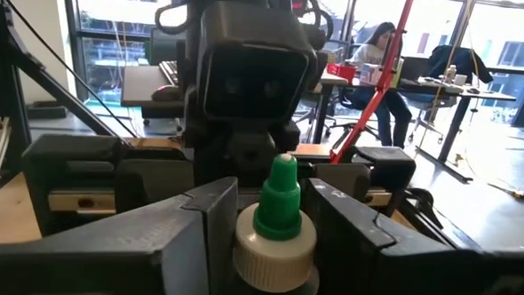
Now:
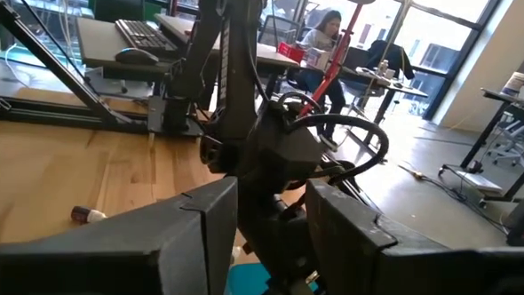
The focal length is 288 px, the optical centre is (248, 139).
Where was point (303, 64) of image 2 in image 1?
[355, 82]
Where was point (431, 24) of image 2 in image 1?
[504, 18]
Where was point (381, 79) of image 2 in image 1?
[450, 87]
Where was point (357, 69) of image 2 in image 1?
[419, 80]
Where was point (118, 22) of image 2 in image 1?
[161, 64]
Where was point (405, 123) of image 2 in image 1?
[490, 134]
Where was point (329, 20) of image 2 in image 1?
[382, 33]
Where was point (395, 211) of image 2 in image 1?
[492, 241]
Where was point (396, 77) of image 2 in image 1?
[469, 83]
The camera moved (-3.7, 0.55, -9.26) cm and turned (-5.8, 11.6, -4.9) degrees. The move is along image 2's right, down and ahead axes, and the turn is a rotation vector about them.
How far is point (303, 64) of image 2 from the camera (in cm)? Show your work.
Same point in image 1: (355, 82)
Lens distortion: small
With the camera's turn undone = (355, 82) rotated by (5.8, -11.6, 4.9) degrees = (300, 62)
Parallax in x = 300 − 303 = -3 px, too small to triangulate
Depth by eye ≈ 254.9 cm
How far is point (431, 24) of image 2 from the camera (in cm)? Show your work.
Same point in image 1: (504, 18)
Lens distortion: small
With the camera's turn undone = (504, 18) rotated by (5.8, -11.6, 4.9) degrees = (431, 21)
Parallax in y = 21 − 24 = -3 px, too small to triangulate
Depth by eye ≈ 424.6 cm
